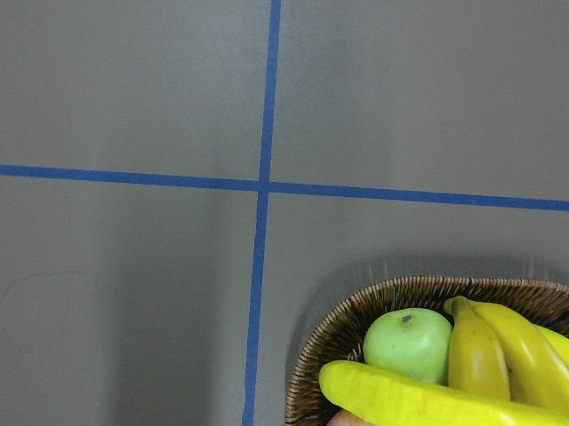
Input: Where in the image do you see the green apple, and how far from the camera (in centimetres)?
Output: (407, 344), 31.0 cm
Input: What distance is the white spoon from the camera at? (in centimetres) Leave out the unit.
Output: Not in this picture
